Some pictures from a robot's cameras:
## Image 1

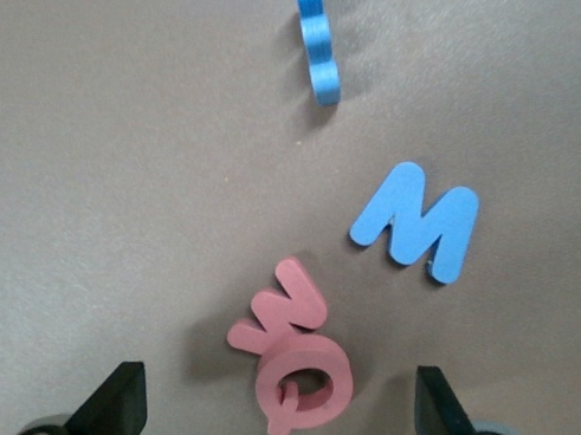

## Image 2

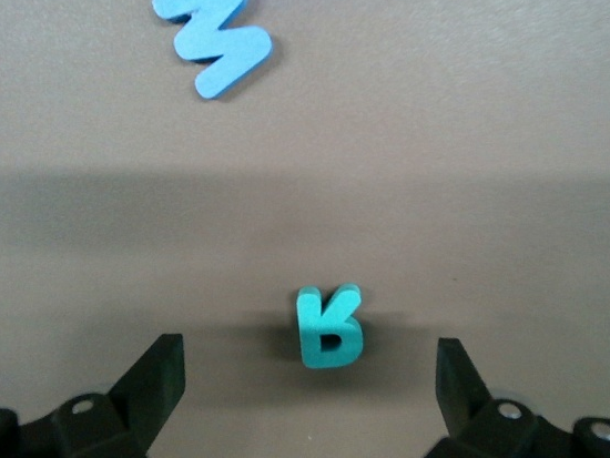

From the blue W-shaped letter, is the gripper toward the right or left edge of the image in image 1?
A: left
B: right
A
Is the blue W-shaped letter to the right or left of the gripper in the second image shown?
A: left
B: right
A
